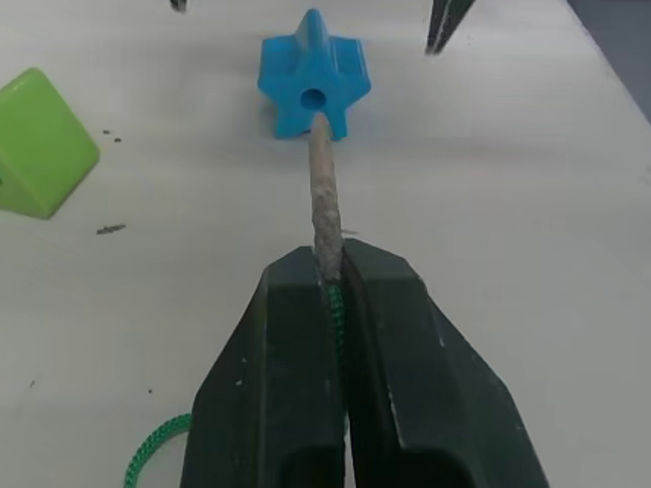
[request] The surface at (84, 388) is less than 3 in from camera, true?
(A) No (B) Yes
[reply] (A) No
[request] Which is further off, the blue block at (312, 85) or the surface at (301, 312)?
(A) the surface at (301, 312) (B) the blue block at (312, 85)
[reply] (B) the blue block at (312, 85)
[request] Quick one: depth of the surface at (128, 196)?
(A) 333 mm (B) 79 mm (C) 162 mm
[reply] (C) 162 mm
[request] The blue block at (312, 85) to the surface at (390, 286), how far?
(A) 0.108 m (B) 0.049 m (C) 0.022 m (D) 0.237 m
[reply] (A) 0.108 m
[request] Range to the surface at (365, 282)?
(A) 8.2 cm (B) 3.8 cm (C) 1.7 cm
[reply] (A) 8.2 cm
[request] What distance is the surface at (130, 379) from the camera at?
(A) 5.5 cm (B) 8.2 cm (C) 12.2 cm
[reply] (C) 12.2 cm
